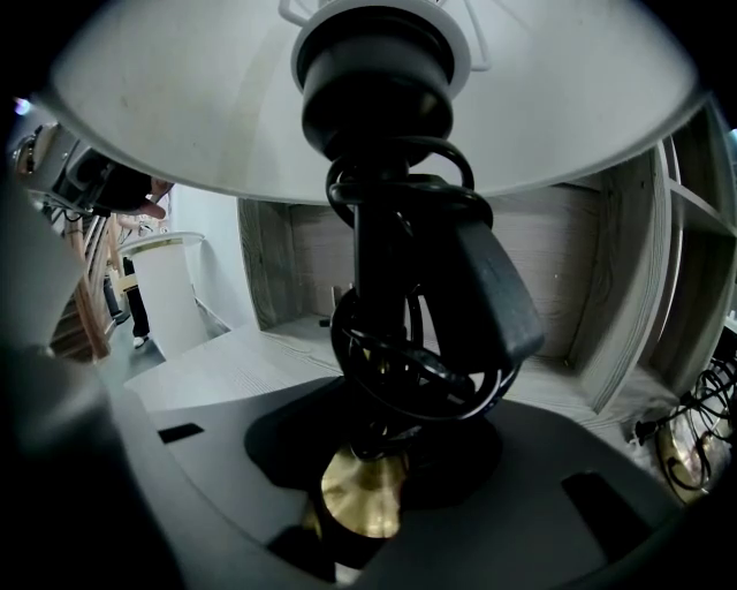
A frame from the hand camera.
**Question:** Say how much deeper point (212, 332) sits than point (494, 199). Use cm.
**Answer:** 86 centimeters

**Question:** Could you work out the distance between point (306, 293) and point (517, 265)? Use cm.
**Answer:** 42 centimeters

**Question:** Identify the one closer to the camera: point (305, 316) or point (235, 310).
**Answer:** point (305, 316)

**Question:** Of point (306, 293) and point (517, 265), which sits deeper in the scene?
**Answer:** point (306, 293)

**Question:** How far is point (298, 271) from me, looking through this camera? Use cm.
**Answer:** 40 centimeters

